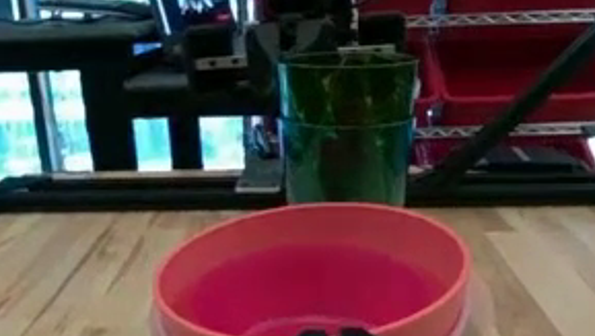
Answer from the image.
Question: What's the z-distance of the surface at (334,320) from the camera?
Answer: 37.9 centimetres

Question: What's the distance between the surface at (367,260) and the surface at (334,320)?
Answer: 4.0 centimetres

Question: Is the surface at (27,182) in excess of 40 centimetres from the lens? Answer yes or no.
Answer: Yes

Question: Find the depth of the surface at (157,50).
Answer: 118.6 centimetres

